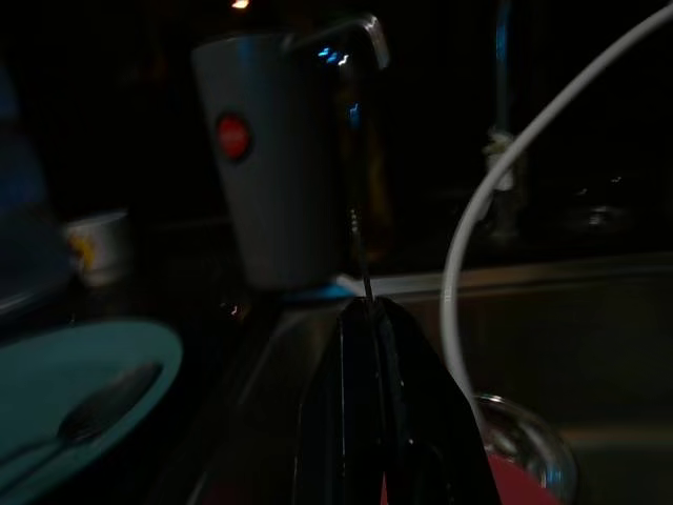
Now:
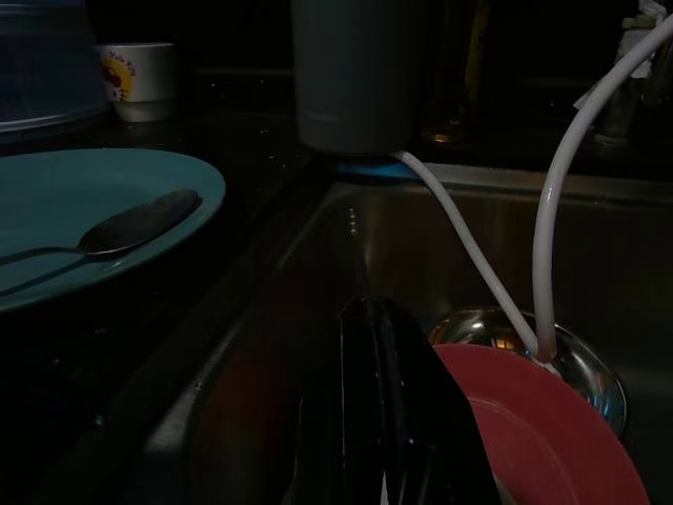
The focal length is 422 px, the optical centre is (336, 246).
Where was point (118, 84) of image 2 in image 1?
[80, 256]
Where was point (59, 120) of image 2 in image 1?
[27, 300]
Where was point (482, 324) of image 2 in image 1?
hidden
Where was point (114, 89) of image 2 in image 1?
[76, 262]
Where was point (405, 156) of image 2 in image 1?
[338, 278]
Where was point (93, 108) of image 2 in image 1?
[58, 282]
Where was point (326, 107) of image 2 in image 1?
[263, 253]
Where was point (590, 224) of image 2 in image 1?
[504, 309]
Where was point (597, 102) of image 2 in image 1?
[467, 225]
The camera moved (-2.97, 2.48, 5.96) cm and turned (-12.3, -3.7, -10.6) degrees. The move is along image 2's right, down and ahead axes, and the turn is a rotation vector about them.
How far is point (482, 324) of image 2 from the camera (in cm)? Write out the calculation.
Same point in image 1: hidden, so can't triangulate
Depth by eye ~ 39.3 cm
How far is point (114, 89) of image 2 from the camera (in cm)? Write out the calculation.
Same point in image 1: (76, 262)
Lens distortion: small
Corrected for the turn = (76, 262) rotated by (12.3, 3.7, 10.6) degrees = (116, 127)
Disparity in y = 127 - 89 = 38 px
Pixels from centre = 127 - 246 = -119 px
Depth = (focal length * move down - pixels from centre * move ahead) / disparity = (422 * 2.48 - (-119) * 5.96) / 38 = (1046.56 - (-709.24)) / 38 = 1755.8 / 38 = 46.2 cm
